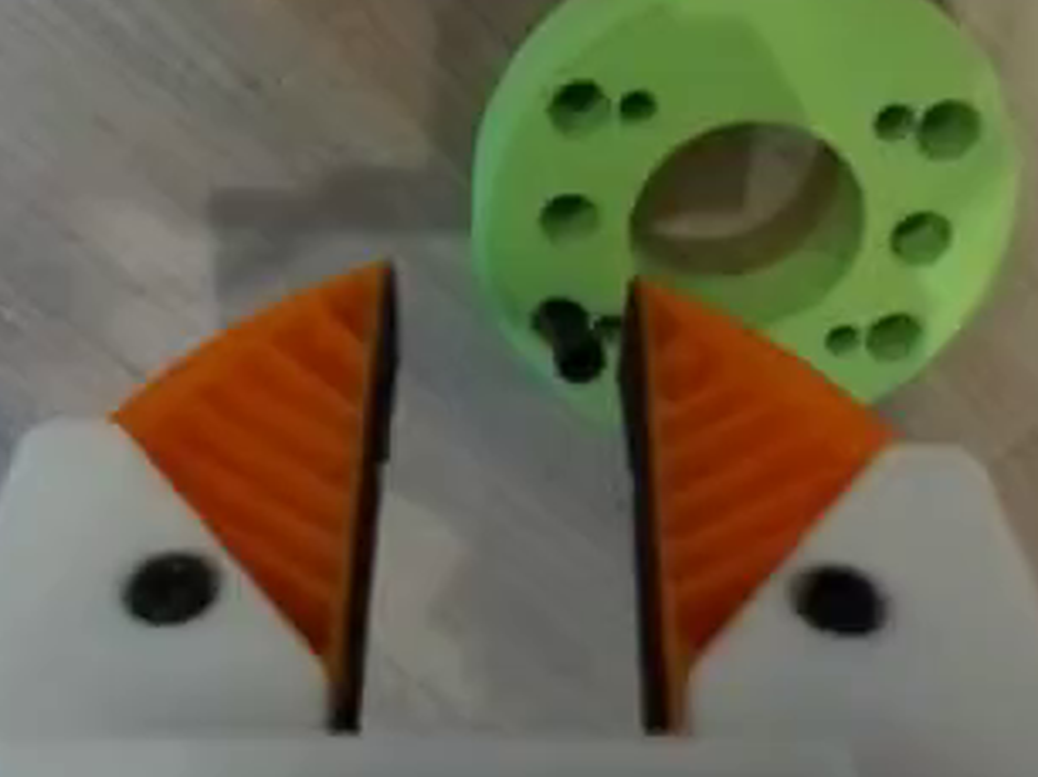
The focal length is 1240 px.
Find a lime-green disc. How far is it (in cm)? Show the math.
Position in the image: (731, 32)
Edge pixels: (476, 188), (1014, 153)
Apparent span = sqrt((1014 - 476)^2 + (188 - 153)^2) = 539 px
True span ≈ 8.5 cm
Depth = focal length * true span / apparent span = 1240 * 8.5 / 539 = 19.6 cm
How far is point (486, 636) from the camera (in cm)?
26.9
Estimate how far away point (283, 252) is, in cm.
22.4
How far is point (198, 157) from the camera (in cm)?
21.5
